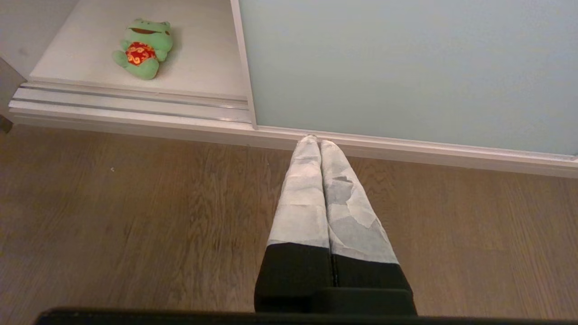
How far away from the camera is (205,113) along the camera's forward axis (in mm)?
735

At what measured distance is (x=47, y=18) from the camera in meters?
0.79

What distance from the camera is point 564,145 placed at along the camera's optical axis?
2.187 feet

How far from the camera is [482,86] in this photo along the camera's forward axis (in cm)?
52.7

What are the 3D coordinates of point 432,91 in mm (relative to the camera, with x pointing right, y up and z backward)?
(271, 137, -549)

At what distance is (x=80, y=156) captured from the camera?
746 millimetres

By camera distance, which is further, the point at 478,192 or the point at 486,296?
the point at 478,192

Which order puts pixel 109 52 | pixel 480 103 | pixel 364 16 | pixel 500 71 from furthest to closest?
1. pixel 109 52
2. pixel 480 103
3. pixel 500 71
4. pixel 364 16

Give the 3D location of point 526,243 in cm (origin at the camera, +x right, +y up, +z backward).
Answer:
(57.5, -19.4, -69.8)

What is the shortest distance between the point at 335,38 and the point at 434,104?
0.26 metres

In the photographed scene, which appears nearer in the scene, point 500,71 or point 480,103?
point 500,71

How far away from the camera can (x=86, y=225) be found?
671 millimetres

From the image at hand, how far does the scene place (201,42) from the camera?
0.82m

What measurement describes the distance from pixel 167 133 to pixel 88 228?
0.29m

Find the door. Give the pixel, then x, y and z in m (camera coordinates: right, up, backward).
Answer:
(406,68), at (0.204, 0.167, -0.506)

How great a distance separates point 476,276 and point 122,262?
80.0cm

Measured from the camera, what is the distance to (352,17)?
0.43m

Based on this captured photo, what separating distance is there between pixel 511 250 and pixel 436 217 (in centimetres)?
18.8
